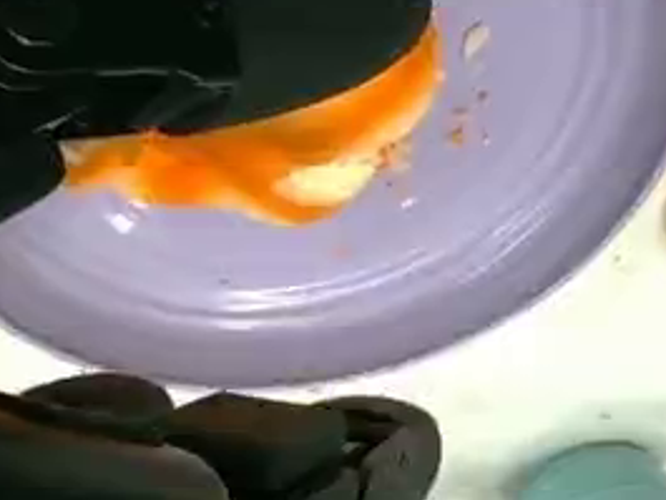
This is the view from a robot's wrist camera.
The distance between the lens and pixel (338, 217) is 0.30 meters.
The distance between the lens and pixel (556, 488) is 0.40 meters.
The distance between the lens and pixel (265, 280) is 0.31 meters.
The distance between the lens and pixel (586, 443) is 0.41 meters.
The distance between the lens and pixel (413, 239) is 0.30 meters.
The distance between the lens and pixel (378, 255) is 0.31 meters.
